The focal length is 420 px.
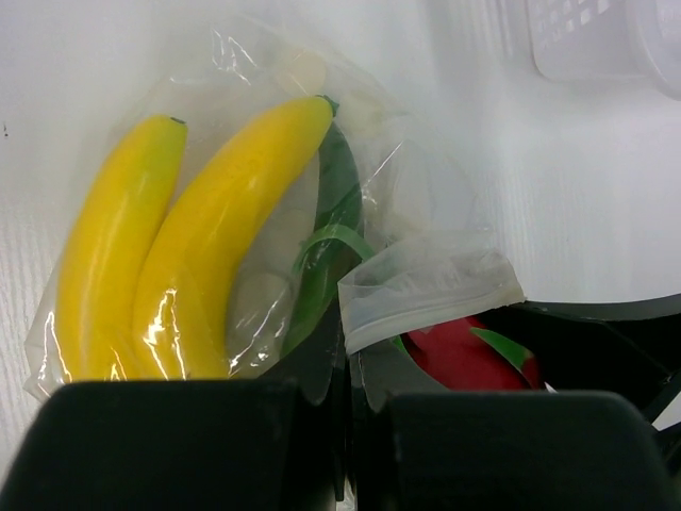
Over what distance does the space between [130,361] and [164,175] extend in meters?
0.08

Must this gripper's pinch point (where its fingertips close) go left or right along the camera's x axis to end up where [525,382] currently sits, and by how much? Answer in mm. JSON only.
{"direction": "right", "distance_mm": 78}

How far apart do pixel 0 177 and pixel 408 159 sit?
0.21 m

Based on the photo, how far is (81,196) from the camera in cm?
20.8

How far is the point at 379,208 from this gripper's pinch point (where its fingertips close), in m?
0.12

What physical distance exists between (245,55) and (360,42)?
0.07 metres

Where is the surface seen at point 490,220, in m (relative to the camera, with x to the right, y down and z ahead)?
(0.096, -0.024, 0.278)

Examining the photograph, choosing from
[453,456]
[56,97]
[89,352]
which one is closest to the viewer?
[453,456]

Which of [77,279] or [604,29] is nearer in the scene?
[77,279]

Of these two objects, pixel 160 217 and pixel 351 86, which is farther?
pixel 351 86

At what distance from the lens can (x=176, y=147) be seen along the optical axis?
17.9cm

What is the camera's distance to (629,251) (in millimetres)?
316

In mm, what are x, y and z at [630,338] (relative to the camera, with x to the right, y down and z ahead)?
(108, 31, 155)

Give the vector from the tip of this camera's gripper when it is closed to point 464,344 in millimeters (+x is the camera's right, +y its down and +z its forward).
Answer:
(50, 19, 29)

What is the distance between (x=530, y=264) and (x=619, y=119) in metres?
0.13

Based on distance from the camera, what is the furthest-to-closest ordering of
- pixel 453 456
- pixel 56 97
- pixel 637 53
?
pixel 56 97, pixel 637 53, pixel 453 456

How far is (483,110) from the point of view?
0.880 feet

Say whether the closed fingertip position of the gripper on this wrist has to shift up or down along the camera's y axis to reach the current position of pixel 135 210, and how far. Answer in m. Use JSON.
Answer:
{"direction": "up", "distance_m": 0.037}

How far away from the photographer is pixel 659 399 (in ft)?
0.50

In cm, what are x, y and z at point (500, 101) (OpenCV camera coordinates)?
(10.2, -10.1, 27.1)

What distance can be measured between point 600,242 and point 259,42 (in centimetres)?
27.2

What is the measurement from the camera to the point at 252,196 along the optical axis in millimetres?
167

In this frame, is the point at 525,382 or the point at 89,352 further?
the point at 525,382

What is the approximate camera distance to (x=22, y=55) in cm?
19.5

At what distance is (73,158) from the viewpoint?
20.5 cm

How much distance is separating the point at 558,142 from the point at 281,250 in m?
0.21

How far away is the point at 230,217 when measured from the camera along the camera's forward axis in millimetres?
162
